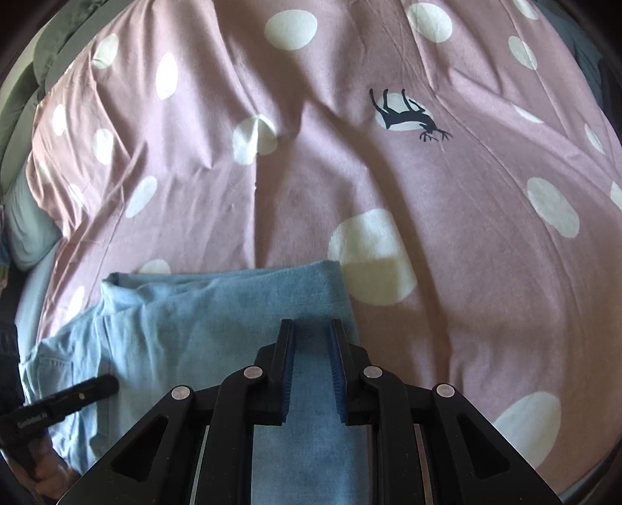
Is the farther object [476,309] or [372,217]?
[372,217]

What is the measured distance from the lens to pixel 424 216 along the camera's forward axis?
0.517 ft

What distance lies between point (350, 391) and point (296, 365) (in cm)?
5.0

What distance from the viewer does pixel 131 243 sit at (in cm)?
22.4

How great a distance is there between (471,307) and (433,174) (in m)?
0.112

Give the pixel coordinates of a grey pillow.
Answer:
(58, 39)

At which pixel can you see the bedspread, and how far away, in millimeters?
(350,163), 190 millimeters

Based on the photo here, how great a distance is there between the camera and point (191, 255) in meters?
0.183

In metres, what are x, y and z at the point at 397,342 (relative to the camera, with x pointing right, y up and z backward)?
(0.050, -0.044, -0.127)

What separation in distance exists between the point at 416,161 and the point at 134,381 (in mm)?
286

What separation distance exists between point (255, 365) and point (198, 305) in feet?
0.216

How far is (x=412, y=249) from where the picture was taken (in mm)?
149

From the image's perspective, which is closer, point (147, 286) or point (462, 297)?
point (462, 297)

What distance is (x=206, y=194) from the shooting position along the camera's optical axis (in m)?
0.219

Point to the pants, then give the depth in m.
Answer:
(218, 311), 0.128 m

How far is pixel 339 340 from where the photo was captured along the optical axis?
10.0cm

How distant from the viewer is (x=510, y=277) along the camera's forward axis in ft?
0.380

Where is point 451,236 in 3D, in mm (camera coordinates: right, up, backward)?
(97, 20, -144)

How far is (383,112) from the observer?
8.69 inches

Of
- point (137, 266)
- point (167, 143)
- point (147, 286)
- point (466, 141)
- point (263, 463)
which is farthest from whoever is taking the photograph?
point (167, 143)
